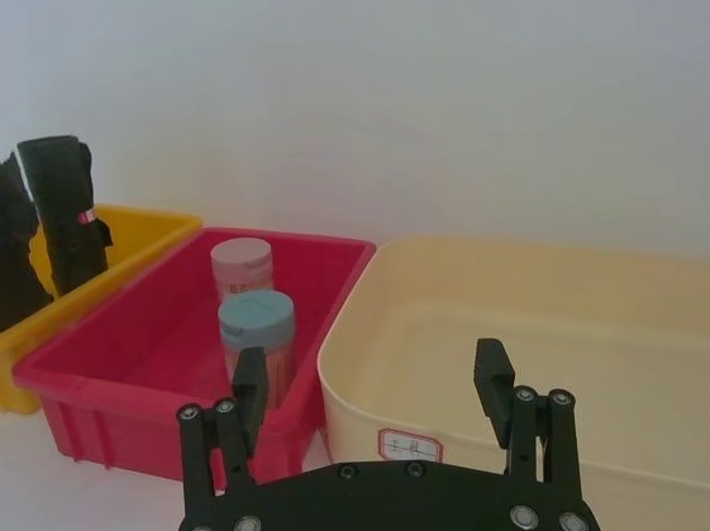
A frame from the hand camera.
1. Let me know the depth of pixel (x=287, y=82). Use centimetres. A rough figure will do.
49 centimetres.
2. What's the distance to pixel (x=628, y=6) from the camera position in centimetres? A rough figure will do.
37 centimetres.
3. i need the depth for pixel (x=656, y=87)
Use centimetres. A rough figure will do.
39 centimetres.
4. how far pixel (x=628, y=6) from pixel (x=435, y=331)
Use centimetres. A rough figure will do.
30 centimetres.
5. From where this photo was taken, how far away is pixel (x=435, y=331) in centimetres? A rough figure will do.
44 centimetres.
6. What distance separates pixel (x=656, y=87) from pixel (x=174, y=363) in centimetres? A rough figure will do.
44 centimetres.
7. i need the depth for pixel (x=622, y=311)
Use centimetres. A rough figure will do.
43 centimetres.
